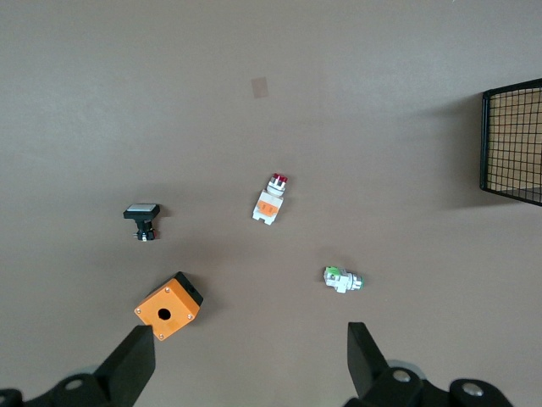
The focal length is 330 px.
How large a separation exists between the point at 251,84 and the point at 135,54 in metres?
0.188

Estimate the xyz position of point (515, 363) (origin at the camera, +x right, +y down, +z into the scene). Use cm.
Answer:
(45.8, 29.6, 61.8)

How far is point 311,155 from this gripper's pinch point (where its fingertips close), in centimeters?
41.1

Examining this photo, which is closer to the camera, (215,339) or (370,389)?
(370,389)

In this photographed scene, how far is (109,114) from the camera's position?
0.534m

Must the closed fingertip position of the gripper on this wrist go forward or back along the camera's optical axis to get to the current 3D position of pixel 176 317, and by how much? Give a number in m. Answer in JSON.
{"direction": "forward", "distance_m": 0.364}

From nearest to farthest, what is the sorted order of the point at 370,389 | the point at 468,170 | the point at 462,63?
the point at 370,389, the point at 462,63, the point at 468,170

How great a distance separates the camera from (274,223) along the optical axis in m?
0.569

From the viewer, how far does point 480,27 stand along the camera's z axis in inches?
19.38

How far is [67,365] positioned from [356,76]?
75.6cm

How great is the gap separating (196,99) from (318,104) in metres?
0.197

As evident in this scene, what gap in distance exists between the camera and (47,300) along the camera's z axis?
2.007ft

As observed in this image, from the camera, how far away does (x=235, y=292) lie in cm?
59.9

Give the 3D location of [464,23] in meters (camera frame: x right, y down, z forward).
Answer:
(0.288, -0.277, 0.491)

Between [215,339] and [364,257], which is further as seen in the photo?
[215,339]

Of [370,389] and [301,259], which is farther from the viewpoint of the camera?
[301,259]

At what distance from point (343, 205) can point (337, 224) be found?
34mm

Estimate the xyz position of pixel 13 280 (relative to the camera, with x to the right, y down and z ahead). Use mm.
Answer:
(-483, 135, 604)

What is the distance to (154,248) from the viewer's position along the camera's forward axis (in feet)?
1.915

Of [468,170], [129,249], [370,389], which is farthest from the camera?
[129,249]

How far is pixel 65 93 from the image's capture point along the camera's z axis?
528mm

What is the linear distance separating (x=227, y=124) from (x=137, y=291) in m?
0.346

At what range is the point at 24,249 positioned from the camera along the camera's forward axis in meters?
0.590

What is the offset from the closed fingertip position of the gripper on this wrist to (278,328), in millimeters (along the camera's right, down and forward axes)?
(19, 165, 450)

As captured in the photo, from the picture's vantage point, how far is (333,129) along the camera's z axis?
53.1 centimetres

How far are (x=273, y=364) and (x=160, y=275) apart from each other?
0.275 metres

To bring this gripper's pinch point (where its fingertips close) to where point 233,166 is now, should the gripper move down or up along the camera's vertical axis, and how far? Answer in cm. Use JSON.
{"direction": "up", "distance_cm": 13.0}
